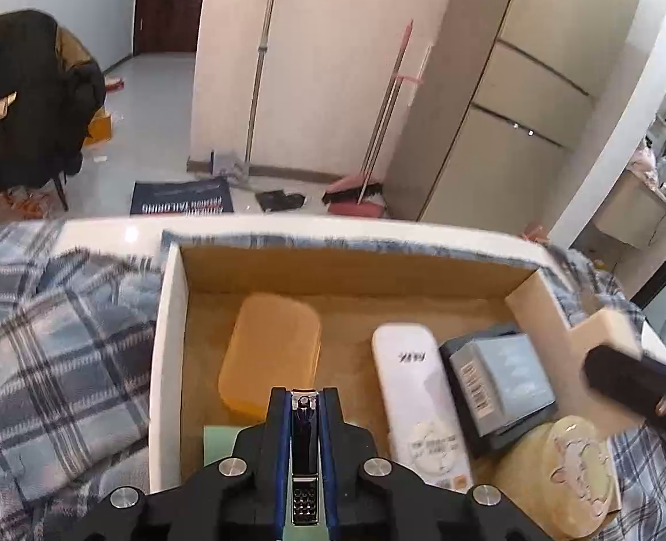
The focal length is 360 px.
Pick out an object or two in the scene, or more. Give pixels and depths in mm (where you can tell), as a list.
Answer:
- blue-grey small box (505,378): 159 mm
- adapter (603,330): 172 mm
- mop (262,61): 1216 mm
- dark jacket (10,101)
- white remote control (419,408): 164 mm
- nail clipper (305,459): 93 mm

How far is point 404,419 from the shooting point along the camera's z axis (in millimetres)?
158

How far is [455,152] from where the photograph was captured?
3.746 ft

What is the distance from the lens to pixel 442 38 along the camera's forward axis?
3.841 ft

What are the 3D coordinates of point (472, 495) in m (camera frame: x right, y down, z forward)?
(0.033, 0.049, 0.064)

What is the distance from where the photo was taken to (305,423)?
4.05 inches

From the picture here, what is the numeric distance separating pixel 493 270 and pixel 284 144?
1.468 meters

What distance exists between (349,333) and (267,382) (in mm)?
60

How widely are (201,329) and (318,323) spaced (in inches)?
2.37

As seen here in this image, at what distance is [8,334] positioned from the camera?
0.123 metres

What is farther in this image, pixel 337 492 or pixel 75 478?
pixel 75 478

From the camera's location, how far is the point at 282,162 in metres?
1.606

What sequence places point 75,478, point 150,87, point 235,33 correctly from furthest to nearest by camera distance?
point 150,87
point 235,33
point 75,478

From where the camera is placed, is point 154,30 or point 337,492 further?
point 154,30

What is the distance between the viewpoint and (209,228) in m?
0.246

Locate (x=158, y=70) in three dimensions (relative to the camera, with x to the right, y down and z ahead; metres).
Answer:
(-1.581, -1.949, 2.678)

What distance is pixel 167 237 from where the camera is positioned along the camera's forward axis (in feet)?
0.742

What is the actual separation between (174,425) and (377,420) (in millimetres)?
97
